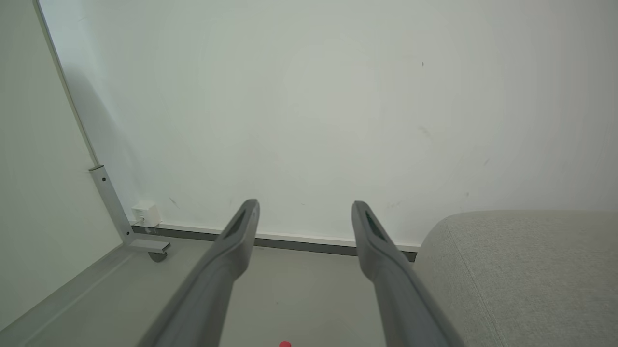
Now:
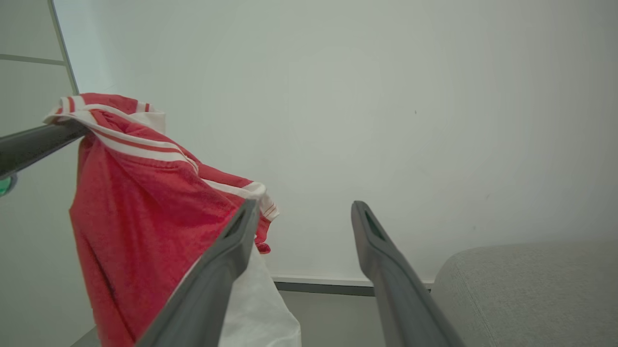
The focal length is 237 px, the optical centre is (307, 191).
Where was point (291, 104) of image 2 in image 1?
[285, 45]
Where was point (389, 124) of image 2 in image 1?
[392, 76]
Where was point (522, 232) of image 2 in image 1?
[511, 202]
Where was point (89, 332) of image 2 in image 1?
[66, 282]
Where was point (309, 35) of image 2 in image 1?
out of view
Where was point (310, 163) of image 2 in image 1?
[303, 115]
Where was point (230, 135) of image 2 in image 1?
[214, 78]
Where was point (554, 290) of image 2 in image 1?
[547, 256]
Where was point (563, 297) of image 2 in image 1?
[557, 262]
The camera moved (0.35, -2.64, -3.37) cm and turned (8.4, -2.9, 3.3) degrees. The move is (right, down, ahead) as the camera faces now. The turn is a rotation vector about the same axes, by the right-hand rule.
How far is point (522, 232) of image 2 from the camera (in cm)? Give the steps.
Match in image 1: (511, 202)
Lens distortion: too large to triangulate
Estimated depth: about 62.1 cm
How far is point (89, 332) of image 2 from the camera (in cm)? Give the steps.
Match in image 1: (66, 282)
Lens distortion: too large to triangulate
Estimated depth: about 71.0 cm
